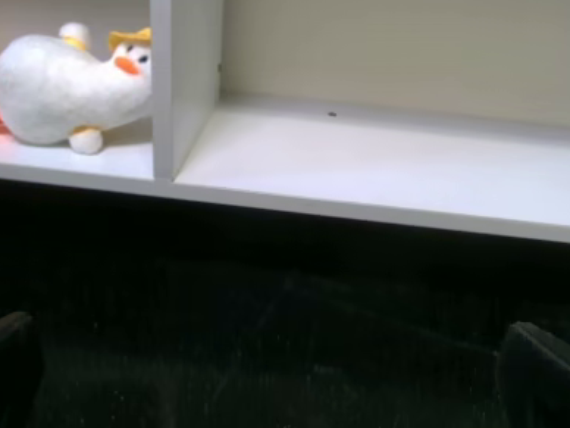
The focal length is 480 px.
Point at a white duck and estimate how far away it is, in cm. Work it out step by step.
Location: (69, 94)
Opposite edges: (34, 143), (41, 36)
Size in the image = √((41 − 34)² + (143 − 36)²) = 107 px
Actual size ≈ 7.3 cm
Depth = focal length × actual size ÷ size in the image = 480 × 7.3 ÷ 107 = 32.7 cm
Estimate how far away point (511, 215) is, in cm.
31.5
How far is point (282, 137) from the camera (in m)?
0.396
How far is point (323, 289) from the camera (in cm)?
35.0
